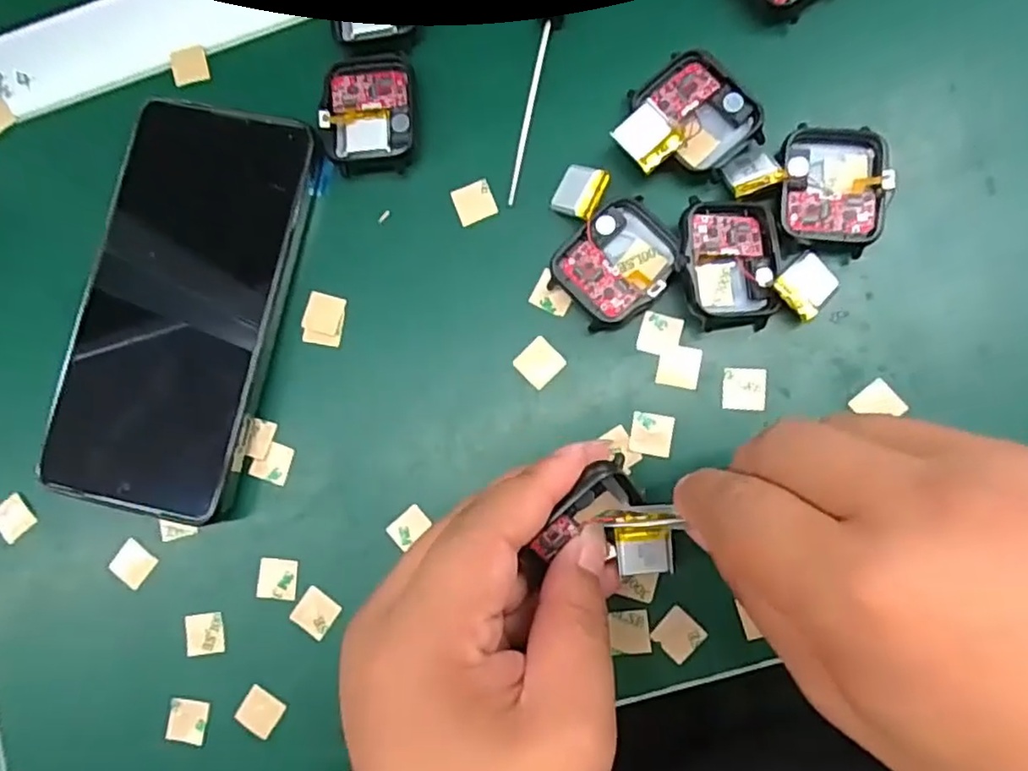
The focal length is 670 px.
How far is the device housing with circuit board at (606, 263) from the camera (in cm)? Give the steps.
Endpoints: (573, 300), (662, 225)
Physical span ≈ 4.4 cm
Apparent span = √((662 − 573)² + (300 − 225)²) = 116 px
Distance from the camera = focal length × physical span / apparent span = 670 × 4.4 / 116 = 25.4 cm
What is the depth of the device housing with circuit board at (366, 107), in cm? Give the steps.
Endpoints: (368, 56), (368, 172)
Physical span ≈ 4.7 cm
Apparent span = 172 − 56 = 116 px
Distance from the camera = focal length × physical span / apparent span = 670 × 4.7 / 116 = 27.1 cm
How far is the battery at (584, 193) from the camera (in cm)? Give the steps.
Endpoints: (591, 167), (568, 216)
Physical span ≈ 2.1 cm
Apparent span = √((591 − 568)² + (216 − 167)²) = 54 px
Distance from the camera = focal length × physical span / apparent span = 670 × 2.1 / 54 = 26.1 cm
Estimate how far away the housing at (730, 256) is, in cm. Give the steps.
Endpoints: (729, 201), (729, 327)
Physical span ≈ 4.7 cm
Apparent span = 327 − 201 = 126 px
Distance from the camera = focal length × physical span / apparent span = 670 × 4.7 / 126 = 25.0 cm
